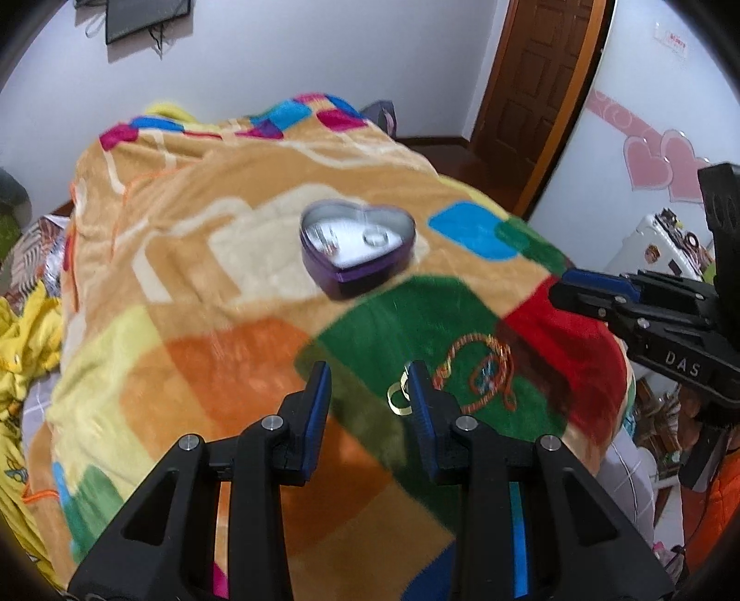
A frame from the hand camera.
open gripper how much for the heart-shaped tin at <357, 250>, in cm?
8.8 centimeters
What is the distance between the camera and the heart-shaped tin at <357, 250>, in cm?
22.8 centimeters
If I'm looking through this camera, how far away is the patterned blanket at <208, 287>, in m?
0.210 meters
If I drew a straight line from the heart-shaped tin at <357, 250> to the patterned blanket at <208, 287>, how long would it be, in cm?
12.9 centimeters
